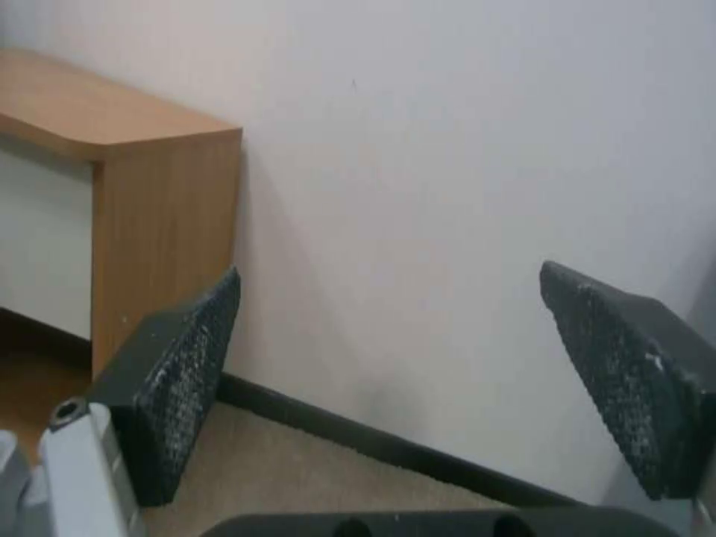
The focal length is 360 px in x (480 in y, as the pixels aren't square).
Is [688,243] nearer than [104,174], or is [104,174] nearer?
[104,174]

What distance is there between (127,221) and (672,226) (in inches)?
31.86

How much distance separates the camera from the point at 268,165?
622 millimetres

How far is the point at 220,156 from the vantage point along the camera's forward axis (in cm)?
57.3

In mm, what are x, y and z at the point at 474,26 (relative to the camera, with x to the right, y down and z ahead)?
(176, -273, 540)

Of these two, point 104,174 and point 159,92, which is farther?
point 159,92

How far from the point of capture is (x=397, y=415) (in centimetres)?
74.0

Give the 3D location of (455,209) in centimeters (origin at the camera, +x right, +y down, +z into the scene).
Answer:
(16.7, -7.4, 62.0)

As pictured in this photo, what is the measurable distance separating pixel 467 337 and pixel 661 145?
38.8cm

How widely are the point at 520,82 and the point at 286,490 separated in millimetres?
677

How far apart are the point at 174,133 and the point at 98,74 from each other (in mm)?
300

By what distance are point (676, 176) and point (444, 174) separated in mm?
373

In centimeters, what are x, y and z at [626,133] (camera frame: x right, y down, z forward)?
(42.6, -16.0, 56.5)

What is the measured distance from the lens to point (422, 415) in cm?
73.4

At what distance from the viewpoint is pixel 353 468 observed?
2.521ft

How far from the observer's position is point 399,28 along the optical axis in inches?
21.52

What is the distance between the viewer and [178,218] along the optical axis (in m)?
0.494

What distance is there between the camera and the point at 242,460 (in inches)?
27.75

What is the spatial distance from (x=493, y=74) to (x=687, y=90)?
29.2 centimetres

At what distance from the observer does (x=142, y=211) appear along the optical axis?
16.45 inches
